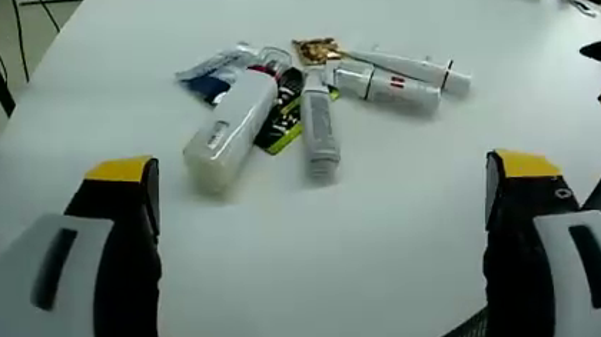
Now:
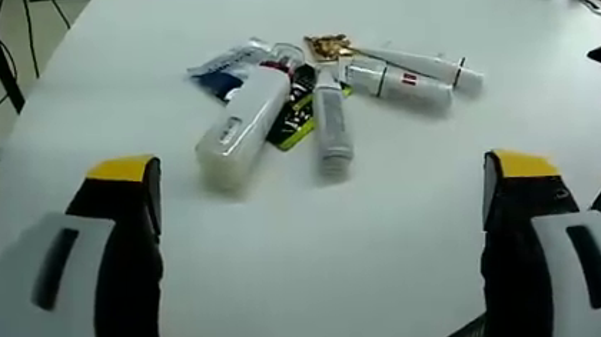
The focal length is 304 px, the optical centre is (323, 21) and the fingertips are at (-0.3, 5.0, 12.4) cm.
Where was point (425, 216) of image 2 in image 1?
[415, 217]
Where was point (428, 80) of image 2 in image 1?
[416, 83]
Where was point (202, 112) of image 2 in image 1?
[190, 116]
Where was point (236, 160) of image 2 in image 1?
[224, 164]
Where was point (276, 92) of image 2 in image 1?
[264, 96]
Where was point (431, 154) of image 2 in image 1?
[419, 156]
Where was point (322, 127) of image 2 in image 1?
[310, 131]
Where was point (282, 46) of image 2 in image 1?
[270, 50]
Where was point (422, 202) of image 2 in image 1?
[412, 203]
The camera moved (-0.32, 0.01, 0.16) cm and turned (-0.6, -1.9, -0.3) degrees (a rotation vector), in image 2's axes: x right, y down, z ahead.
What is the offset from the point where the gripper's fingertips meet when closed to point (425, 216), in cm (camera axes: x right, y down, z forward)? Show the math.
Match in image 1: (415, 217)
Lens distortion: too large to triangulate
Depth by eye ~ 20.3 cm
Right of the camera ~ 8.5 cm
Down from the camera ~ 16.2 cm
Offset = (right, down, depth) - fingertips = (8.5, 16.2, 20.3) - (-0.3, 5.0, 12.4) = (8.8, 11.2, 7.9) cm
Would closing now pinch that exact spot? no
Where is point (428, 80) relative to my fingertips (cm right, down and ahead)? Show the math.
Match in image 1: (416, 83)
Lens distortion: small
Corrected for the turn = (416, 83) rotated by (0.6, 1.9, 0.3) degrees = (427, 81)
Parallax in x = 427 - 428 = -1 px, too small to triangulate
Depth by eye ~ 32.5 cm
Right of the camera ~ 11.9 cm
Down from the camera ~ 6.8 cm
Offset = (right, down, depth) - fingertips = (11.9, 6.8, 32.5) - (-0.3, 5.0, 12.4) = (12.2, 1.8, 20.1) cm
Would closing now pinch that exact spot? no
